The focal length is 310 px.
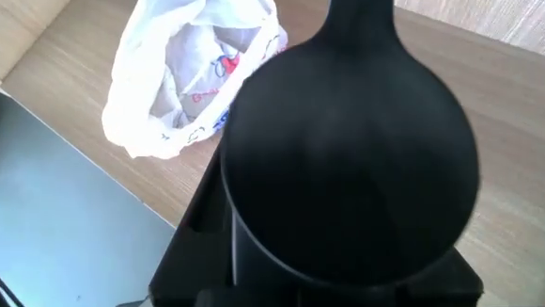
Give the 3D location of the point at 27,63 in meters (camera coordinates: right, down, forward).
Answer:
(-0.514, -0.188, 0.626)

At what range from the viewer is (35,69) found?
617mm

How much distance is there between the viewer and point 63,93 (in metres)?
0.58

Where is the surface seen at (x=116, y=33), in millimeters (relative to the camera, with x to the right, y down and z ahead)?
(-313, -240, 604)

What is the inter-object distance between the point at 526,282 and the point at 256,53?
43.7cm

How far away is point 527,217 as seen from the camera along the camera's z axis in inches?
15.05

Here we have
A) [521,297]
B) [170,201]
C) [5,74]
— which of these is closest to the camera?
[521,297]

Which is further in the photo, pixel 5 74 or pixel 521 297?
pixel 5 74

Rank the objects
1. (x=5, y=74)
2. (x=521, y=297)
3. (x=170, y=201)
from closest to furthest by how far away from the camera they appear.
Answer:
(x=521, y=297) < (x=170, y=201) < (x=5, y=74)

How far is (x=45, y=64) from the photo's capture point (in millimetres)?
616

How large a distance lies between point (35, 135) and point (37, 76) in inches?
44.59

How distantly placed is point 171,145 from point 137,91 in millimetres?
134

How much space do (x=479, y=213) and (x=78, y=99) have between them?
67.9 centimetres

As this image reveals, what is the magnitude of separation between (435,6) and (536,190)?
0.28 meters

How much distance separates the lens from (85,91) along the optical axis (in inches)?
22.51

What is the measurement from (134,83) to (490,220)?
21.78 inches

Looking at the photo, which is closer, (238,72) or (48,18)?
(238,72)

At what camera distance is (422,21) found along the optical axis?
0.49 m

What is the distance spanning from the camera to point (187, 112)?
0.51 metres

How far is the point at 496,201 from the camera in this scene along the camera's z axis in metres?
0.39

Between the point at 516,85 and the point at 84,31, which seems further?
the point at 84,31

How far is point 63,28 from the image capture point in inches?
25.10

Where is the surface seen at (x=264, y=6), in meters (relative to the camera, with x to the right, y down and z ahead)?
(-0.011, -0.212, 0.441)
